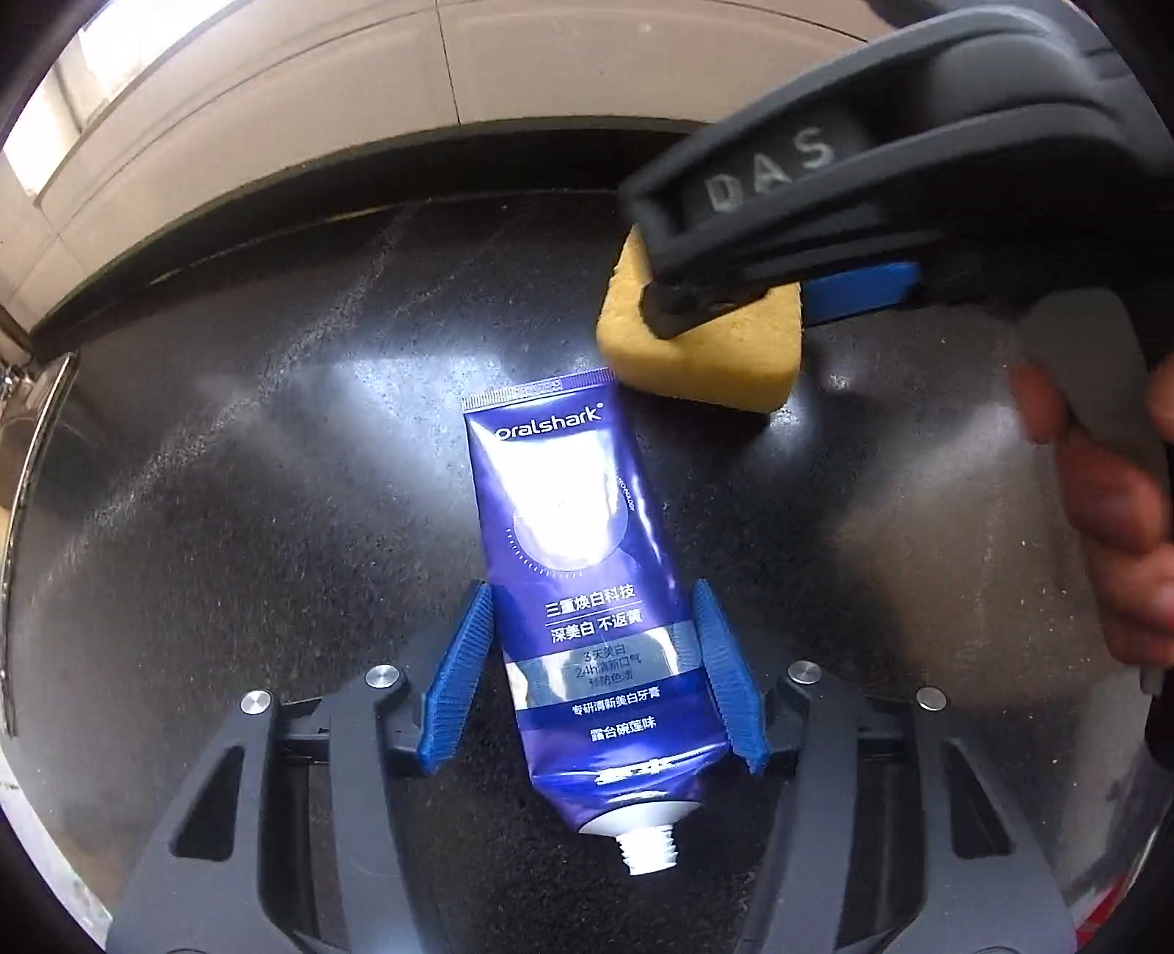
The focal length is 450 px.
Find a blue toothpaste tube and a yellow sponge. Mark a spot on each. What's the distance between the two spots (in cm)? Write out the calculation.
Blue toothpaste tube: at (617, 717), depth ≈ 9.6 cm
Yellow sponge: at (739, 362), depth ≈ 12.1 cm
Gap across the image ≈ 9.6 cm
Depth gap = 12.1 − 9.6 = 2.5 cm
Total distance = √(gap across the image² + depth gap²) = √(9.6² + 2.5²) = 9.9 cm
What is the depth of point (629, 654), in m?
0.102
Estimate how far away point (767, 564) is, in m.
0.131
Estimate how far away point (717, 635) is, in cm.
9.6
